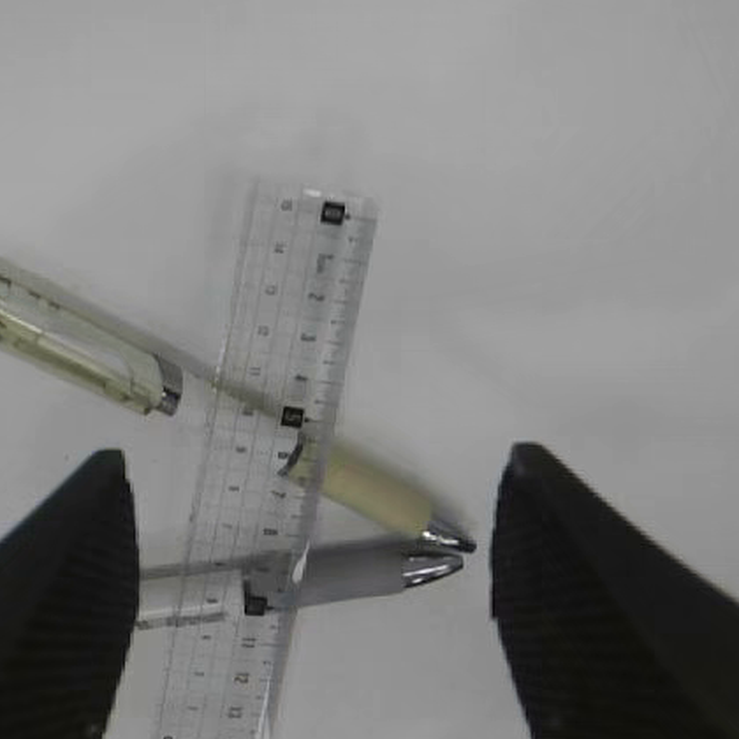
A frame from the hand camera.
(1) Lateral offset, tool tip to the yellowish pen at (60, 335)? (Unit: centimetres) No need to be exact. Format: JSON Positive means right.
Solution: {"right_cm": -6}
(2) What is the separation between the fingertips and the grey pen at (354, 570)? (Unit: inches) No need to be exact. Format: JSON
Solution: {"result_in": 4}
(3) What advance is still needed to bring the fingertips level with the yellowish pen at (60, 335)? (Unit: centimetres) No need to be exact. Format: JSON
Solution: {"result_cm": 8}
